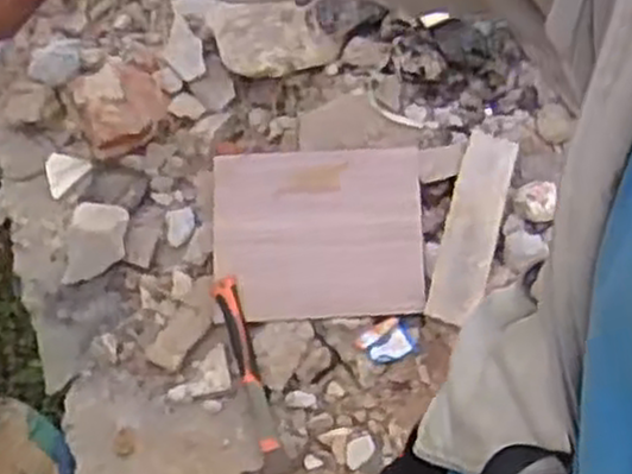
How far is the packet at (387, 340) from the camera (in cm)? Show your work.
Edges: (367, 356), (415, 328)
Real size ≈ 9.2 cm
Apparent size = √((415 − 367)² + (356 − 328)²) = 56 px
Focal length ≈ 920 px
Distance = focal length × real size ÷ apparent size = 920 × 9.2 ÷ 56 = 151.1 cm
